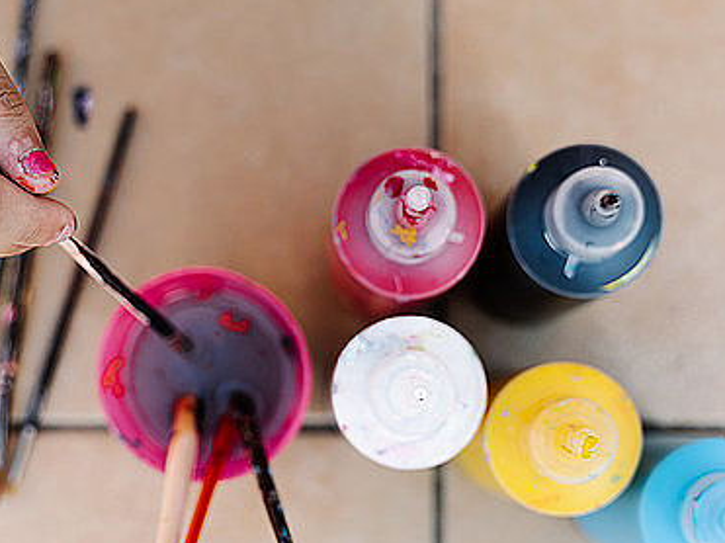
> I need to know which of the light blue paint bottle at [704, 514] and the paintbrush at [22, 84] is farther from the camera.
the paintbrush
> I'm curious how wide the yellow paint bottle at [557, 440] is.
6.0 cm
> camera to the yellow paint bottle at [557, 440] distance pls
50.3 cm
